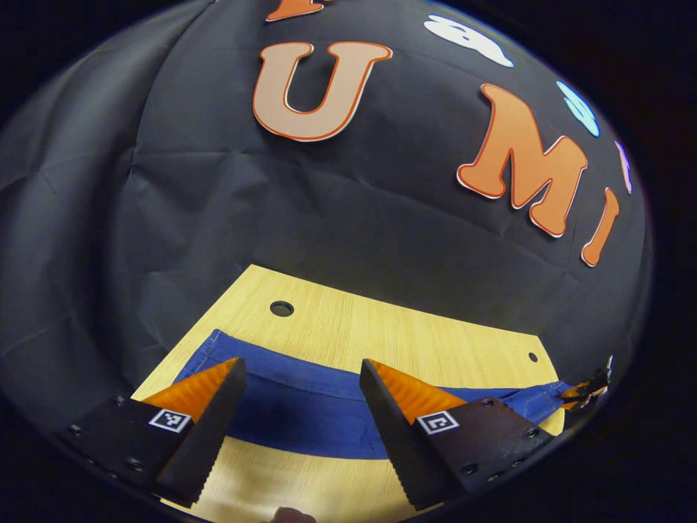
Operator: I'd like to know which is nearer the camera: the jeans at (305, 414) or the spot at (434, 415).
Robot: The closer one is the spot at (434, 415).
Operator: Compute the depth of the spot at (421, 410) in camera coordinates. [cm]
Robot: Approximately 8.3 centimetres.
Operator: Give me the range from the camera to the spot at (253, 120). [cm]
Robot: 39.1 centimetres.
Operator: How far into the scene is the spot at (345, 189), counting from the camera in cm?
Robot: Looks like 45.7 centimetres.
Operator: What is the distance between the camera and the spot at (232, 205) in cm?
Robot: It's about 51.6 centimetres away.
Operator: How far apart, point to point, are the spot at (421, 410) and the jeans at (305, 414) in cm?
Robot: Close to 30.6 centimetres.
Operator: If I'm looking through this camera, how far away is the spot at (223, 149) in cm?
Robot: It's about 42.5 centimetres away.
